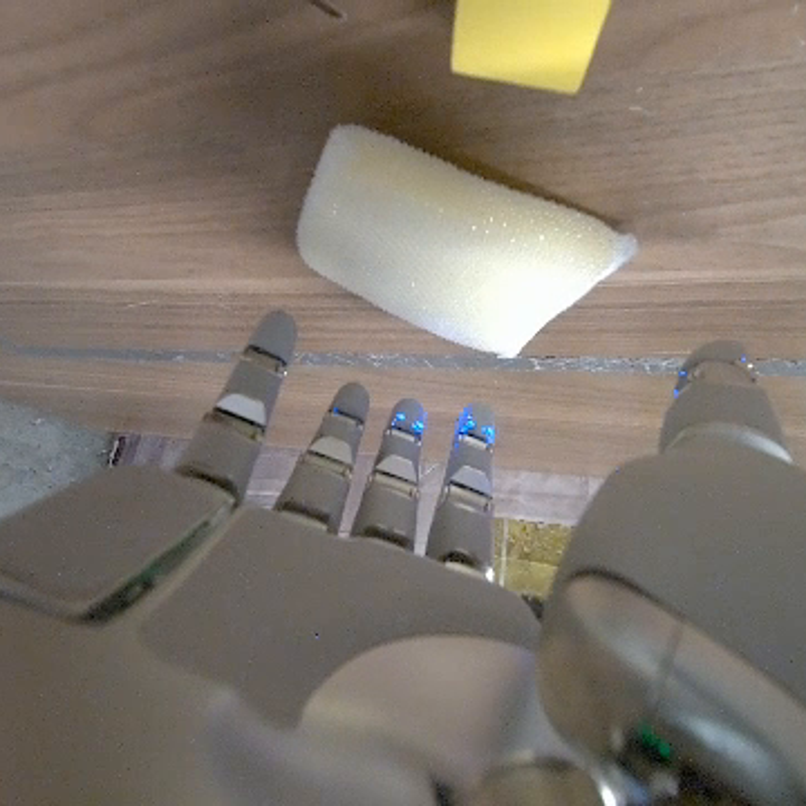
**Question:** Report the depth value at the sponge at pixel (469, 256). (in cm)
**Answer:** 16.5 cm.

**Question:** How long is it, the sponge at pixel (469, 256), in cm?
**Answer:** 9.7 cm.

